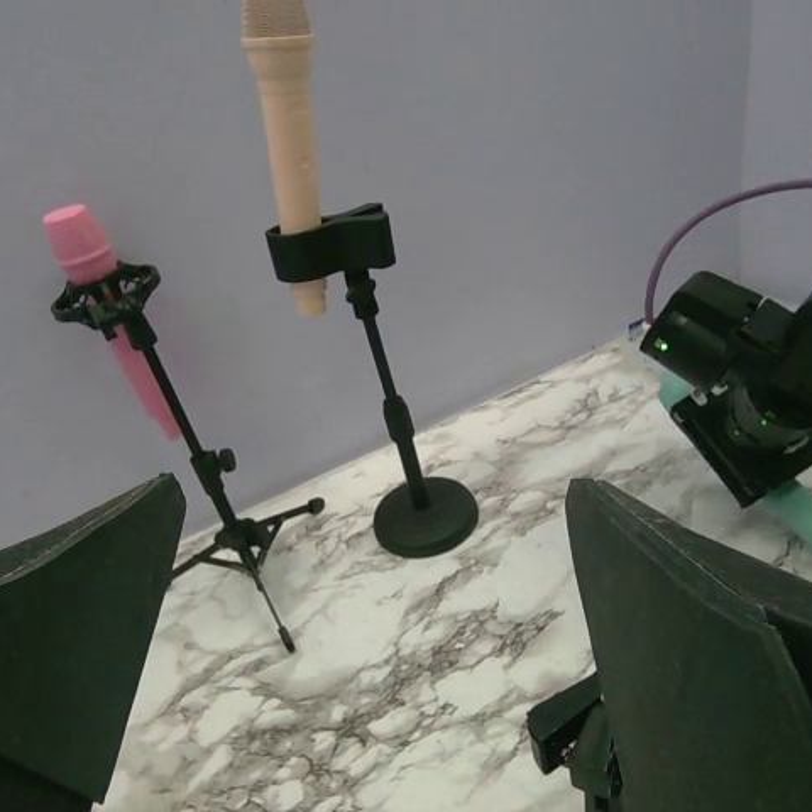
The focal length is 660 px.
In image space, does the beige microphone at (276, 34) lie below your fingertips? No.
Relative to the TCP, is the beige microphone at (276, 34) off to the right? No.
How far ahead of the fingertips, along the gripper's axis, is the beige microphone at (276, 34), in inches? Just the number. 15.5
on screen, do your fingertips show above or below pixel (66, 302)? Below.
